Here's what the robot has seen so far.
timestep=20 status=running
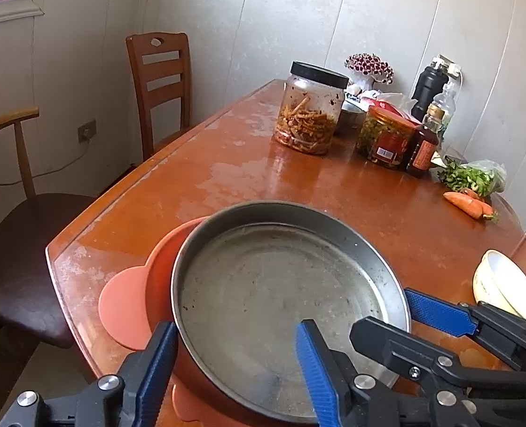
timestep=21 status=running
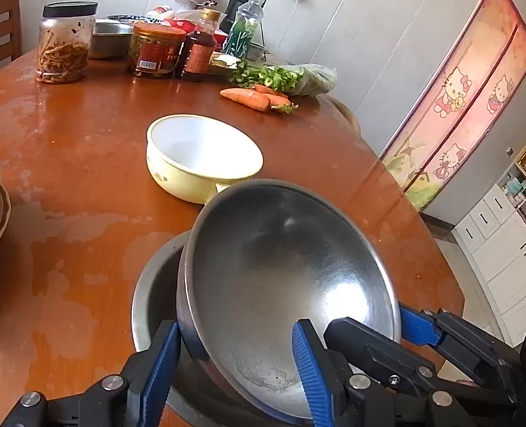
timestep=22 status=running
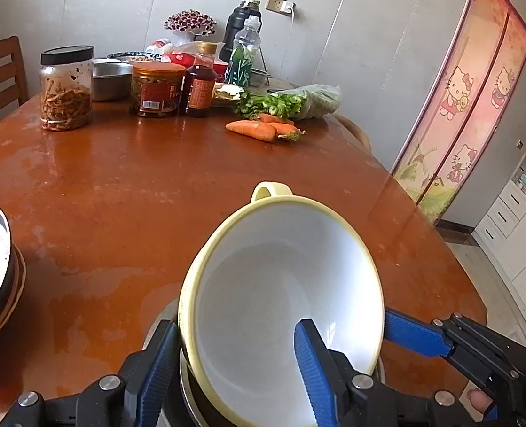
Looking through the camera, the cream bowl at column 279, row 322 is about 15.3cm away.
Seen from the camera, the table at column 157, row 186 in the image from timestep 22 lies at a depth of 33.2cm.
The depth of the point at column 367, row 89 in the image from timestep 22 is 140.5cm.
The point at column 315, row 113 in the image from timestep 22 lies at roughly 75.1cm from the camera.
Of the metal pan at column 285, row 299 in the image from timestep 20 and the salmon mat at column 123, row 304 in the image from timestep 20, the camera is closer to the salmon mat.
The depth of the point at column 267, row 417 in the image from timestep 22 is 10.7cm.
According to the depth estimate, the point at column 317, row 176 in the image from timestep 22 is 47.8cm from the camera.
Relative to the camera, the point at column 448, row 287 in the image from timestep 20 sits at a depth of 26.9cm.
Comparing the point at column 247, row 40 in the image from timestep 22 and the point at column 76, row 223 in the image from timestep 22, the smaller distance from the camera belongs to the point at column 76, row 223 in the image from timestep 22.
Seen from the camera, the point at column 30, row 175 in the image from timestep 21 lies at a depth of 21.1cm.
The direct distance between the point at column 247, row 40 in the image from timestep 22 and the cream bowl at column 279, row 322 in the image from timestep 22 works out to 73.1cm.
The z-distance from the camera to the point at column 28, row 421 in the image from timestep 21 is 4.1cm.
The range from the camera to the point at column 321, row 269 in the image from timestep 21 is 16.9cm.
